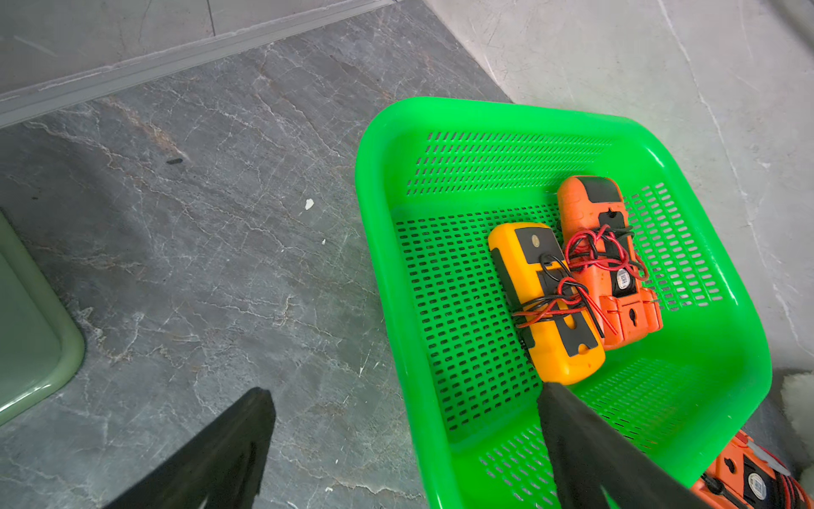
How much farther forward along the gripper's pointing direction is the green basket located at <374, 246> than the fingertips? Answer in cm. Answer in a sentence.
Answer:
The approach depth from the fingertips to the green basket located at <374, 246> is about 7.2 centimeters.
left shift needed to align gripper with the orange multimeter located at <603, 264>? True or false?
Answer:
false
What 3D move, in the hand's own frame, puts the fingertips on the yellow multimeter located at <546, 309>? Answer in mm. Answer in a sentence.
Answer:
The fingertips will meet the yellow multimeter located at <546, 309> after a gripper-frame move of 117 millimeters right, 65 millimeters down and 127 millimeters forward.
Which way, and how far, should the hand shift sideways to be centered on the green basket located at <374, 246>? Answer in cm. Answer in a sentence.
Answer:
To be in line with the green basket located at <374, 246>, the fingertips should slide 1.7 centimeters left.
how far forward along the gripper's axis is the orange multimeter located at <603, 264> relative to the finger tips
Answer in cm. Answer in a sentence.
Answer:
Ignoring sideways offset, the orange multimeter located at <603, 264> is ahead of the fingertips along the gripper's axis by 18.2 centimeters.
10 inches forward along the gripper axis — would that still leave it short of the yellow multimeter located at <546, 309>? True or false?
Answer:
false
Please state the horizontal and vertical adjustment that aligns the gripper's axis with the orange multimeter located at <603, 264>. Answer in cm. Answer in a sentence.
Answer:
Aligning the claw with the orange multimeter located at <603, 264> in the tool frame takes 19.7 centimeters right and 5.8 centimeters down.
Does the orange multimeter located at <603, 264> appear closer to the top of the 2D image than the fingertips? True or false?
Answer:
True.
